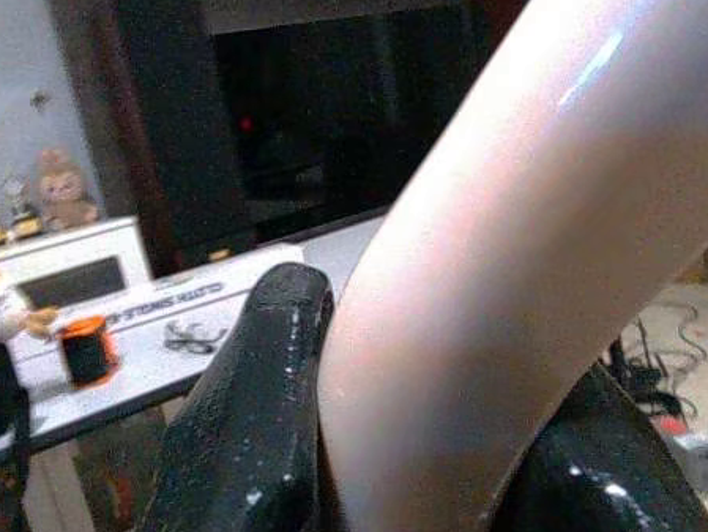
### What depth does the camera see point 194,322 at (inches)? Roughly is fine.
Approximately 39 in.

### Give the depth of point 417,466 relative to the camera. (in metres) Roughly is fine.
Roughly 0.06 m.

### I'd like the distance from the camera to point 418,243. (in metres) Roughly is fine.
The depth is 0.06 m.

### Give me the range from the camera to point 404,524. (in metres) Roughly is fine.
Around 0.06 m.

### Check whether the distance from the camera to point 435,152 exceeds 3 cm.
yes

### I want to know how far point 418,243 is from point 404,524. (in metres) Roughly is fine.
About 0.03 m, straight-line.

